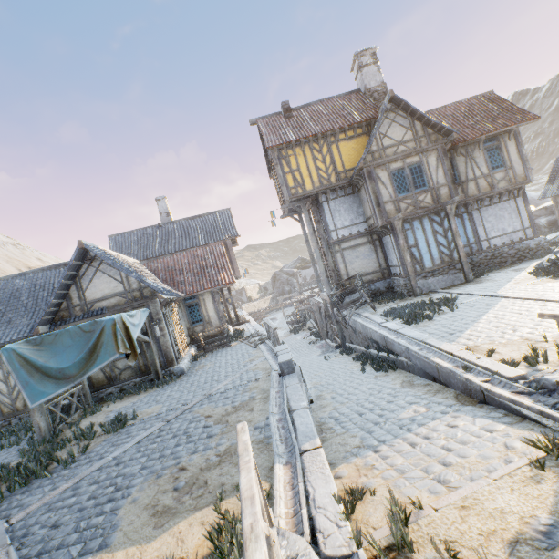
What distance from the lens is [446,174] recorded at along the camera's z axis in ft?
47.5

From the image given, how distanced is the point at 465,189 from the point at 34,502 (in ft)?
65.4

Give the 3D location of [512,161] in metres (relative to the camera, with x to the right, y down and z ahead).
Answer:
(12.41, -6.29, 15.34)

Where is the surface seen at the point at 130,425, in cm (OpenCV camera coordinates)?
(-416, 408, 828)

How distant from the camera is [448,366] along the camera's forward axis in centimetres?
600

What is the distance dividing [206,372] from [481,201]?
54.7 ft

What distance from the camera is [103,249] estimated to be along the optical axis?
13634mm

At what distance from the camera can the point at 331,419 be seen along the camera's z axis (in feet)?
21.9

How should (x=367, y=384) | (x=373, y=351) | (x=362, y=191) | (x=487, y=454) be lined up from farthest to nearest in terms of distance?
(x=362, y=191)
(x=373, y=351)
(x=367, y=384)
(x=487, y=454)

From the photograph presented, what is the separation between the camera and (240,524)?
366 centimetres

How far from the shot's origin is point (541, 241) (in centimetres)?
1569

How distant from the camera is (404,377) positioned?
7.95 metres

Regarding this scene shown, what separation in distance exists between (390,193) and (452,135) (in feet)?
12.6

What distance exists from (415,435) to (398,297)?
11.1 m

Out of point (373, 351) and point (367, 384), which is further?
point (373, 351)

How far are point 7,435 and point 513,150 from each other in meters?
25.8

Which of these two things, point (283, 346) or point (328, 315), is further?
point (328, 315)

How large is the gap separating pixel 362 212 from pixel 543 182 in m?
76.3

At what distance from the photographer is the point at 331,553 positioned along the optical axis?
2800 mm

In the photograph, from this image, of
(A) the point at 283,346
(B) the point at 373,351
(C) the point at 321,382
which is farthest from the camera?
(B) the point at 373,351

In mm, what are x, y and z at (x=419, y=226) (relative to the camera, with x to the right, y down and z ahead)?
(7217, -2732, 14861)

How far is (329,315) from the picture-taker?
65.8ft

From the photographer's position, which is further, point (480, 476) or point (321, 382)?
point (321, 382)
